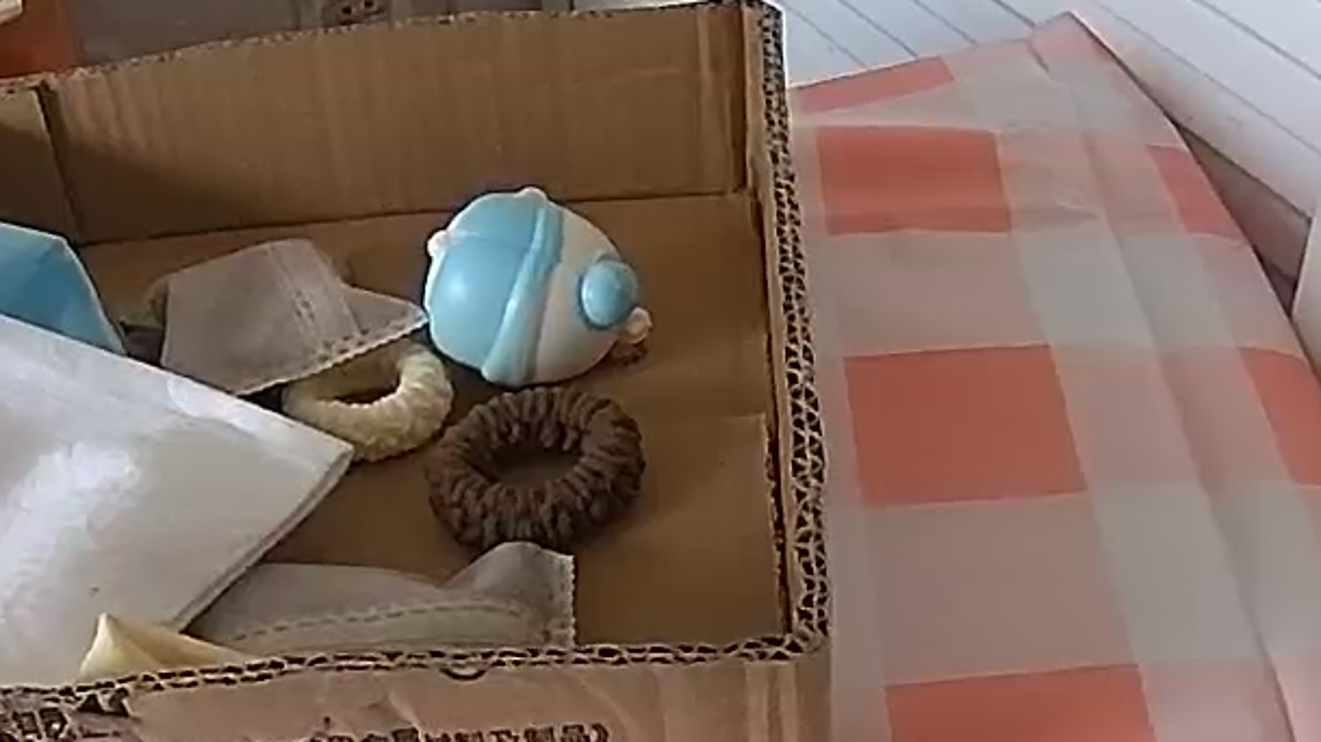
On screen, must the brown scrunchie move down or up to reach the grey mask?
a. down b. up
b

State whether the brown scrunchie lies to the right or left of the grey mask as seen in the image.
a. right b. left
a

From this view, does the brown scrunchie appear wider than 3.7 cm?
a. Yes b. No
a

